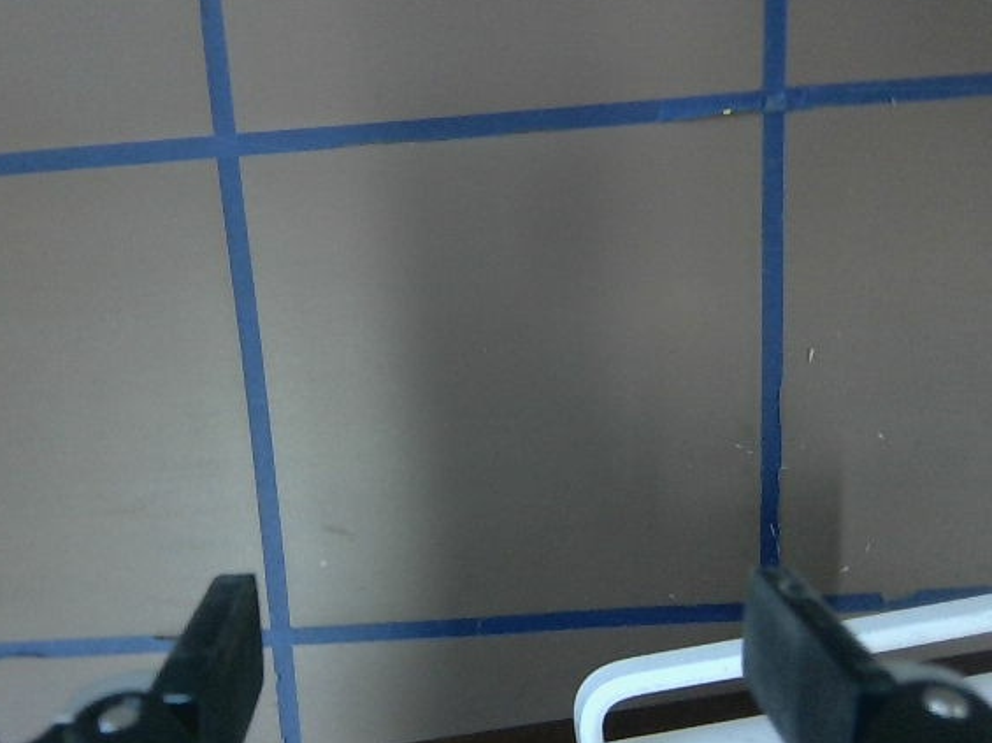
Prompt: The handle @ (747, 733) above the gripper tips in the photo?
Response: no

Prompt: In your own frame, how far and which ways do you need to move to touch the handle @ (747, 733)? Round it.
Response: right 9 cm, down 10 cm, forward 9 cm

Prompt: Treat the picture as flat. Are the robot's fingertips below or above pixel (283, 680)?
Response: above

